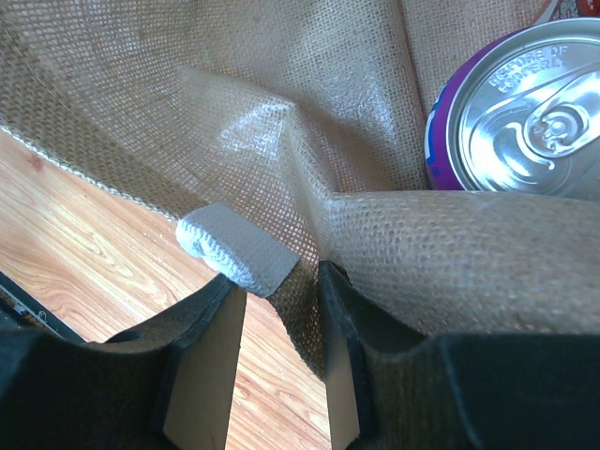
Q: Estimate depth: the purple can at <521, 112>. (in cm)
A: Approximately 9.8 cm.
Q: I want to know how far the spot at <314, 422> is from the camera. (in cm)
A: Approximately 25.5 cm.
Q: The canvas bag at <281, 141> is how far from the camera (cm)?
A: Approximately 15.4 cm.
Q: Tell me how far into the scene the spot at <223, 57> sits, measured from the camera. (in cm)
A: Approximately 19.2 cm.
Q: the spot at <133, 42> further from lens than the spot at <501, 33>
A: No.
